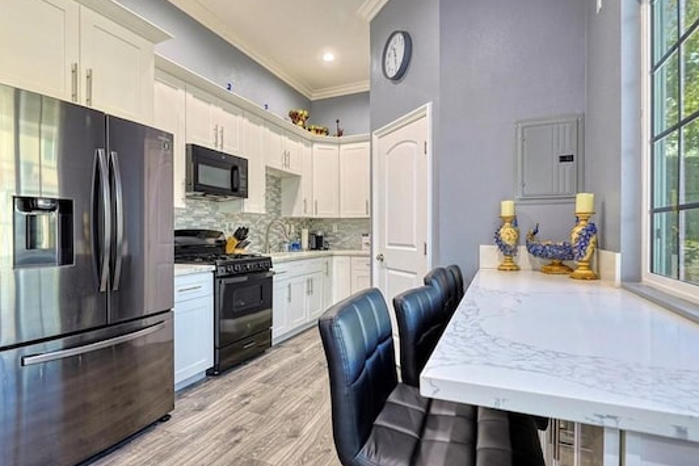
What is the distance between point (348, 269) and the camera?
4878 millimetres

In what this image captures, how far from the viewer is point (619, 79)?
1.83 meters

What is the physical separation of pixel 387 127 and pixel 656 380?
291cm

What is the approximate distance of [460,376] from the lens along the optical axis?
2.22 feet

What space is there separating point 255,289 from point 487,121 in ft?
7.36

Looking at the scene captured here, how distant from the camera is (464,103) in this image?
2.64 m

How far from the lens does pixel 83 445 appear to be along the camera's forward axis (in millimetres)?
1752

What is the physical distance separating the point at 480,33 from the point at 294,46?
7.55 feet

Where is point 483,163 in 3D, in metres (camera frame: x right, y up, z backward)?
(0.88, 0.46, -2.60)

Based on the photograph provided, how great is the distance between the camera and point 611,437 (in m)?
0.60

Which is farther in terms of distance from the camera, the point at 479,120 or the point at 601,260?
the point at 479,120

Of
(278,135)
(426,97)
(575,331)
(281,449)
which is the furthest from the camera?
(278,135)

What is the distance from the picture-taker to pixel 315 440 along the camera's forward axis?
82.7 inches

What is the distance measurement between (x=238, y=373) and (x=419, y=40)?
2941 millimetres

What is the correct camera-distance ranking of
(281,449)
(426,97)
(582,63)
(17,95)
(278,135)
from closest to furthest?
(17,95), (281,449), (582,63), (426,97), (278,135)

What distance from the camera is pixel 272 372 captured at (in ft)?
10.3

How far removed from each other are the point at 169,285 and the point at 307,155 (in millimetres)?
3074

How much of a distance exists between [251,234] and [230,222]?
436 mm

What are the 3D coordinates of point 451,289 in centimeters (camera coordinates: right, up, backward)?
(50, -28, -190)

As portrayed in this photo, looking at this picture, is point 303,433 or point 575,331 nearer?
point 575,331

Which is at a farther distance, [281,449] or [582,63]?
[582,63]

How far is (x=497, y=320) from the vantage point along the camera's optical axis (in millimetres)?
1104

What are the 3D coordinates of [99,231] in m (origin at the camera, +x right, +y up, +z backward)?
(-1.22, 0.01, -1.83)
